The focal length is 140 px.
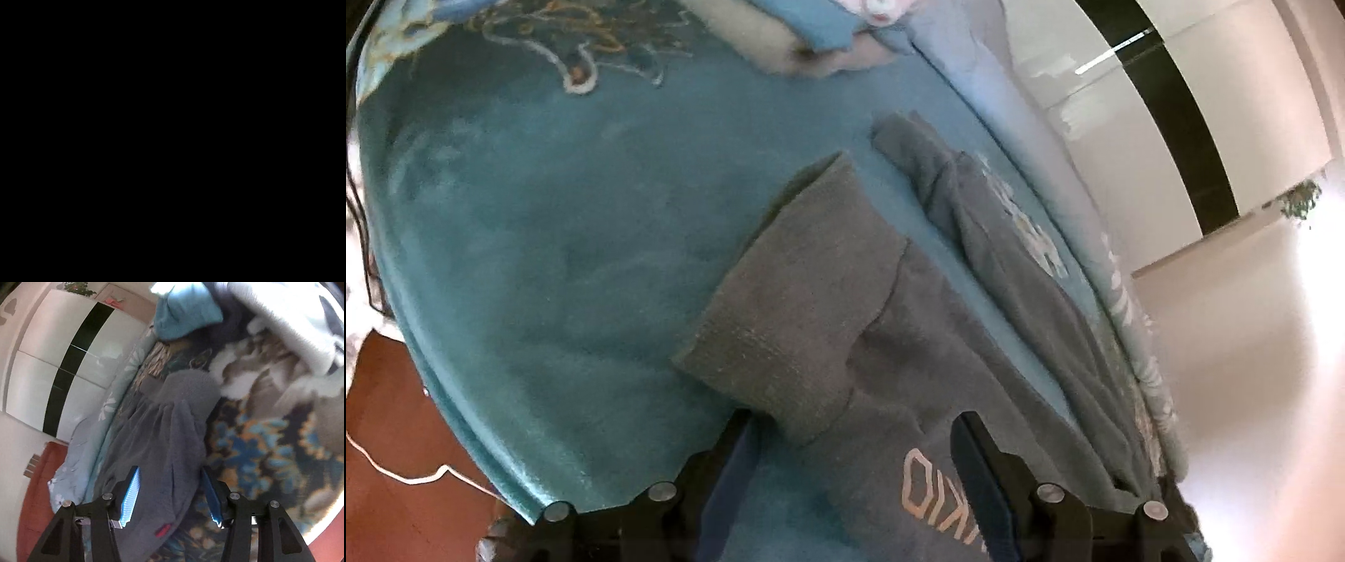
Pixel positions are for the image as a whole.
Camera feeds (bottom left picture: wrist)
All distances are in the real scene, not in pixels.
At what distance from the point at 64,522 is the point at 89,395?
6.635 feet

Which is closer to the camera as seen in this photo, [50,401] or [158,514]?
[158,514]

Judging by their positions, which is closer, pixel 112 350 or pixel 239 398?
pixel 239 398

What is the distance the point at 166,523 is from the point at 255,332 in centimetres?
23.7

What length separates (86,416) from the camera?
179.0cm

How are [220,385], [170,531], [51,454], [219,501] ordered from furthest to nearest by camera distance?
[51,454]
[220,385]
[170,531]
[219,501]

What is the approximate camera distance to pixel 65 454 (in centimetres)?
147.4

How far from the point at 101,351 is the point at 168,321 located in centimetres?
180.3

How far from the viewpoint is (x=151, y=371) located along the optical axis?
0.421 meters

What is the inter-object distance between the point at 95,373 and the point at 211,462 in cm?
194.8

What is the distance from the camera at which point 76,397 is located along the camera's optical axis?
5.355 feet

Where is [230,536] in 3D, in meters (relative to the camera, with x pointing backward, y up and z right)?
(-0.044, -0.051, 0.027)

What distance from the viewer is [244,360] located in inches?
5.42

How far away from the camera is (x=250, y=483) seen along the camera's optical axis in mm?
90

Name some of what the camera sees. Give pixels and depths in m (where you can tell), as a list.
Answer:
- light blue flowered quilt (89, 435)
- small red tag (163, 530): 0.118 m

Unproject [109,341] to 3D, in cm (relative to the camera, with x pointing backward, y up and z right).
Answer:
(-150.1, 105.7, -79.4)

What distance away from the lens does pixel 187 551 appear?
3.83 inches

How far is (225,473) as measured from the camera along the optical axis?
0.112 m
